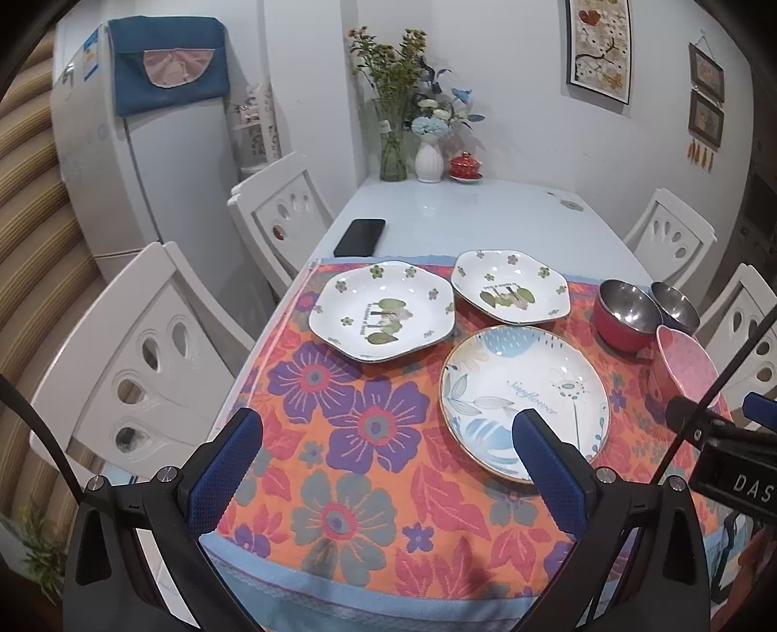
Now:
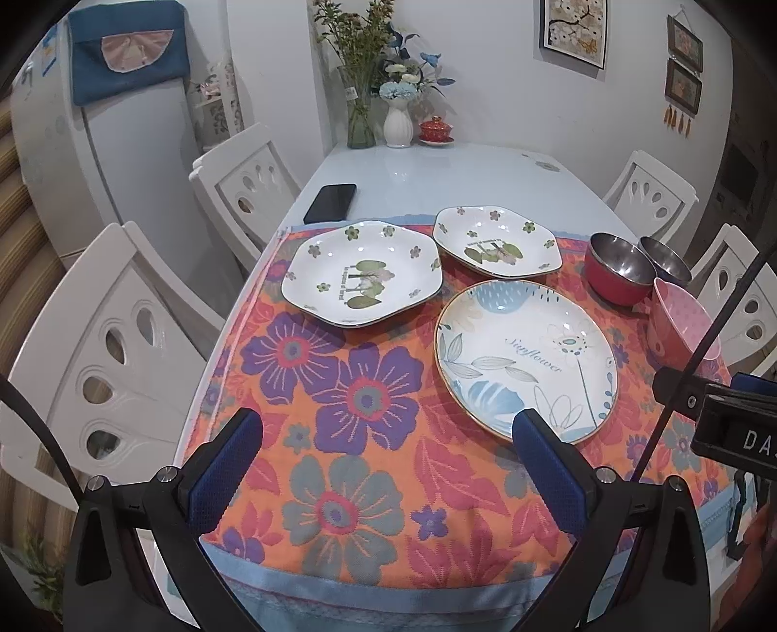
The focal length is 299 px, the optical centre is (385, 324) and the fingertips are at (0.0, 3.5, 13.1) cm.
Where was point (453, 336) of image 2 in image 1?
[459, 376]
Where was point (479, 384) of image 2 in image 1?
[477, 421]
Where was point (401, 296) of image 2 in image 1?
[416, 336]
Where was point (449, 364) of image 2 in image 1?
[452, 402]
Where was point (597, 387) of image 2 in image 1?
[589, 430]
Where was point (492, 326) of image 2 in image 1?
[496, 369]
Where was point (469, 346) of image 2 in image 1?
[473, 386]
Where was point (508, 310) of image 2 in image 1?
[513, 354]
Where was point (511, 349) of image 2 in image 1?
[511, 391]
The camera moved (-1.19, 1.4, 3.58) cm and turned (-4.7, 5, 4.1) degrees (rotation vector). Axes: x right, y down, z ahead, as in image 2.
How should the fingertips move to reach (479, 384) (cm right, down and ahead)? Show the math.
Same point in image 1: (477, 421)
Lens distortion: too large to triangulate
Depth ≈ 26.6 cm
Right of the camera ≈ 8.7 cm
Down from the camera ≈ 5.6 cm
From the fingertips = (right, down, depth) − fingertips = (8.7, 5.6, 26.6) − (0.0, 3.5, 13.1) = (8.7, 2.1, 13.5) cm
Between the fingers? no
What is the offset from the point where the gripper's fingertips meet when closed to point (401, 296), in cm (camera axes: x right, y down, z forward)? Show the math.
Same point in image 1: (416, 336)
Lens distortion: small
With the camera's turn undone = (416, 336) rotated by (4.7, -5, -4.1) degrees = (390, 310)
Parallax in y = 310 − 296 = 14 px
Pixels from centre = 310 − 324 = -14 px
Depth = (focal length × move down − pixels from centre × move ahead) / parallax = (299 × 1.4 − (-14) × 3.58) / 14 = (418.6 − (-50.12)) / 14 = 468.72 / 14 = 33.5 cm
Right of the camera = (x − centre x) × depth / focal length = (401 − 385) × 33.5 / 299 = 1.8 cm
Down from the camera = (y − centre y) × depth / focal length = (296 − 324) × 33.5 / 299 = -3.1 cm
From the fingertips = (right, down, depth) − fingertips = (1.8, -3.1, 33.5) − (0.0, 3.5, 13.1) = (1.8, -6.6, 20.4) cm
Between the fingers? no
